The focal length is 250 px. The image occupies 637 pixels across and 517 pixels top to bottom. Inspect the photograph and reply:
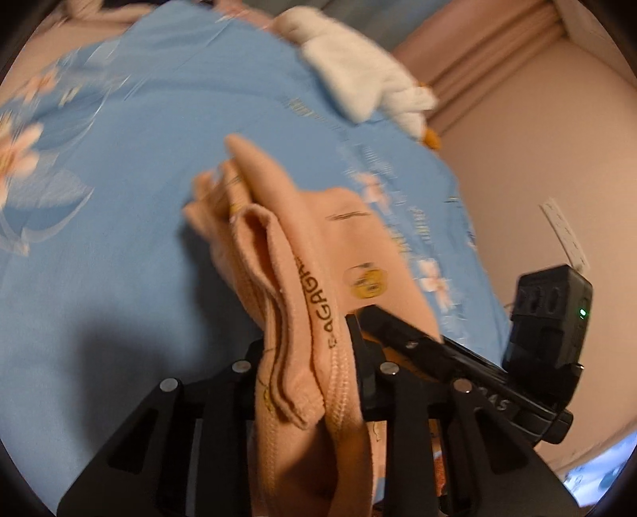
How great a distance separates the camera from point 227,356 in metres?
0.13

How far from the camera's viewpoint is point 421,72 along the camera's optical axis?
3.352ft

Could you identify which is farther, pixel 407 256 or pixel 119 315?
pixel 407 256

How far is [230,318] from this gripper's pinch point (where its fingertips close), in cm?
5.6

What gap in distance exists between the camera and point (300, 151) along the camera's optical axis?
12.36 inches

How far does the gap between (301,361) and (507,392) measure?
89mm

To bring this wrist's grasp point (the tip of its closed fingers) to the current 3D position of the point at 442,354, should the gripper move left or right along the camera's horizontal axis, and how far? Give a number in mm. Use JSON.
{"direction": "right", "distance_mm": 62}

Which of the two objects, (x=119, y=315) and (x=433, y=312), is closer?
(x=119, y=315)

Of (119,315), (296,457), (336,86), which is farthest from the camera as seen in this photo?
(336,86)

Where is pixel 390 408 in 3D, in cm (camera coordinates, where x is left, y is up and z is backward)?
(-2.3, -4.7, -6.6)

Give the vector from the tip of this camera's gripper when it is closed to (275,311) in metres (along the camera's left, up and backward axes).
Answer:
(0.016, 0.016, 0.043)

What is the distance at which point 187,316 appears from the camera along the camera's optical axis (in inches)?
4.92

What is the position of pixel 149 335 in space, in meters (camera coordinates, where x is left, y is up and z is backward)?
(0.092, -0.041, -0.105)

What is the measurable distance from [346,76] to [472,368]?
599 mm

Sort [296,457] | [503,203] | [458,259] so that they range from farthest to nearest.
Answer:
[503,203] > [458,259] > [296,457]

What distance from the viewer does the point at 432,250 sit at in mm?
433

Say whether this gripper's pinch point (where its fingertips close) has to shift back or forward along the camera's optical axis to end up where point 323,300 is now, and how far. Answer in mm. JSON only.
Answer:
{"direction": "back", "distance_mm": 42}

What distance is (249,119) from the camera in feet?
0.90

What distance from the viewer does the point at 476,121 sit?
3.903 ft

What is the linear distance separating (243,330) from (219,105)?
0.28 meters

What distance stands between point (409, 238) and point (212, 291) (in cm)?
33.8

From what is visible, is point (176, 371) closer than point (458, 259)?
Yes

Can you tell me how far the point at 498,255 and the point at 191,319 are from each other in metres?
1.36

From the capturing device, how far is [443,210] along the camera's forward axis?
641 mm

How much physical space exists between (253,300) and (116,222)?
0.11 m

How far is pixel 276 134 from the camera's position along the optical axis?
29.7cm

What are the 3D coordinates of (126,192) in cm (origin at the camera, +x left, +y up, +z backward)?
(14.0, 4.9, -13.1)
